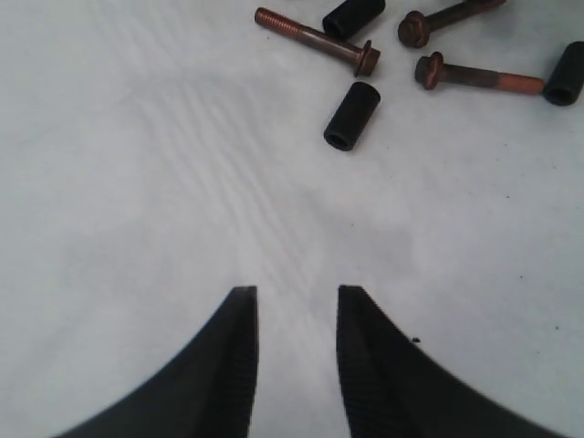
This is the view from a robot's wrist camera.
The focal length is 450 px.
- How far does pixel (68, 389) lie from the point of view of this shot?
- Pixel (68, 389) sits about 20.6 centimeters away.
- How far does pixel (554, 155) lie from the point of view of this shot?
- Pixel (554, 155) sits about 25.3 centimeters away.
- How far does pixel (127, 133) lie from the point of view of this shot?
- Pixel (127, 133) sits about 23.6 centimeters away.
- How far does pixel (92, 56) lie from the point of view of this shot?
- Pixel (92, 56) sits about 24.4 centimeters away.
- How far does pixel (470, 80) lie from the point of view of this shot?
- Pixel (470, 80) sits about 25.2 centimeters away.
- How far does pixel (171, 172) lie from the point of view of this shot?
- Pixel (171, 172) sits about 23.3 centimeters away.
